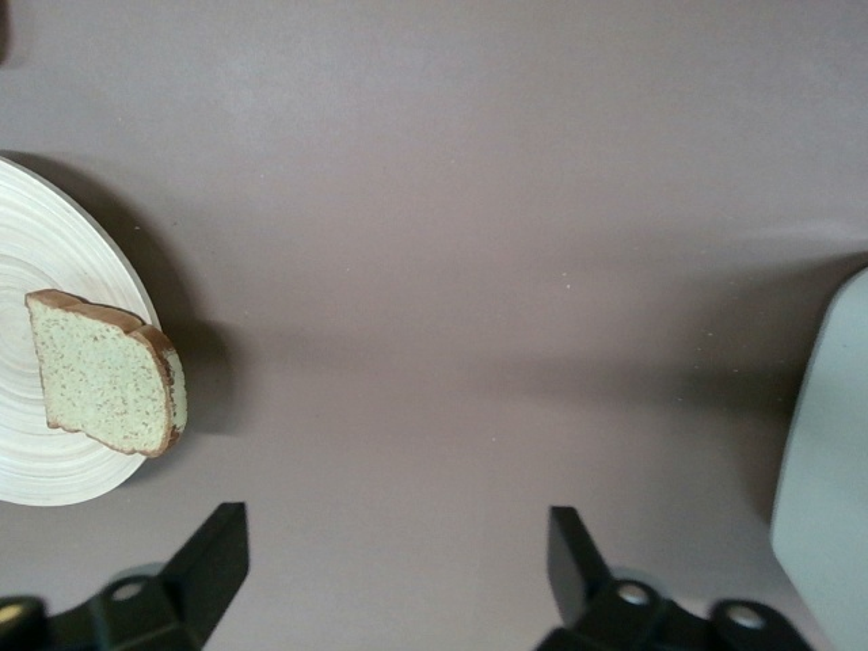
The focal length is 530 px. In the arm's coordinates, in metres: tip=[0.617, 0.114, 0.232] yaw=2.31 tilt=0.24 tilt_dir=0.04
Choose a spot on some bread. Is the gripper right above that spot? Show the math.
Bread: at (110, 369)
Spot straight below the gripper: (467, 316)
Gap right in the image ~ -0.254 m
Gap up in the image ~ -0.031 m
Image right, in the arm's axes = (cos(yaw), sin(yaw)) = (cos(2.31), sin(2.31)) = (-0.674, 0.739)
Image up, in the arm's axes = (-sin(yaw), cos(yaw)) = (-0.739, -0.674)
Move = gap right * image right + gap up * image up = -0.254 * (-0.674, 0.739) + (-0.031) * (-0.739, -0.674) = (0.194, -0.167) m
Goal = tip + move = (0.617, 0.114) + (0.194, -0.167) = (0.811, -0.053) m
Distance to move = sqrt(0.194**2 + (-0.167)**2) = 0.256 m
Lined up (within 0.02 m)? 0.256 >= 0.02, so no
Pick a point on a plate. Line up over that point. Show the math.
Plate: at (56, 247)
Spot straight below the gripper: (467, 316)
Gap right in the image ~ -0.304 m
Gap up in the image ~ 0.054 m
Image right, in the arm's axes = (cos(yaw), sin(yaw)) = (cos(2.31), sin(2.31)) = (-0.674, 0.739)
Image up, in the arm's axes = (-sin(yaw), cos(yaw)) = (-0.739, -0.674)
Move = gap right * image right + gap up * image up = -0.304 * (-0.674, 0.739) + 0.054 * (-0.739, -0.674) = (0.165, -0.261) m
Goal = tip + move = (0.617, 0.114) + (0.165, -0.261) = (0.782, -0.147) m
Distance to move = sqrt(0.165**2 + (-0.261)**2) = 0.309 m
Lined up already (within 0.02 m)? 0.309 >= 0.02, so no
